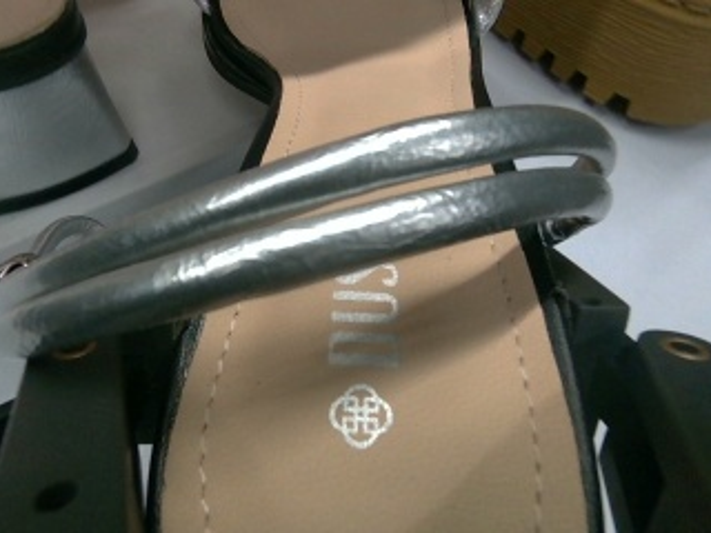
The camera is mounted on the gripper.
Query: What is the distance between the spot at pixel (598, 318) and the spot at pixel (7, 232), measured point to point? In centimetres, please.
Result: 15.5
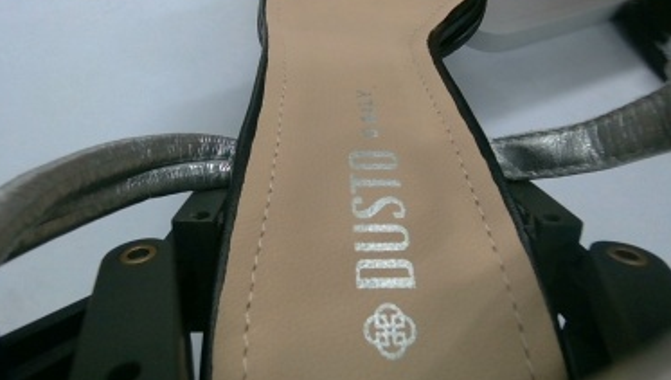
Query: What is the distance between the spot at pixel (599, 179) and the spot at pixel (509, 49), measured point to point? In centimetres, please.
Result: 9.1
